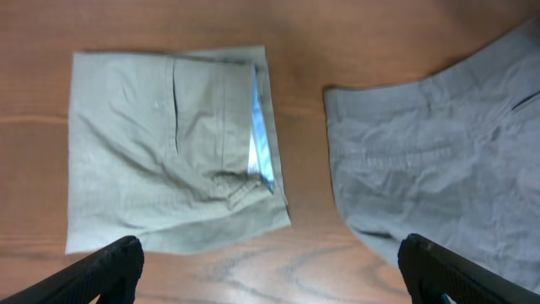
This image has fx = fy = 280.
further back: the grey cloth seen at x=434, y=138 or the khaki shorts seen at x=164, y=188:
The grey cloth.
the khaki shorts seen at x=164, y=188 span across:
27.8 centimetres.
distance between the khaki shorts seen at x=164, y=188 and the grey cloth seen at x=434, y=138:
38.6 centimetres.
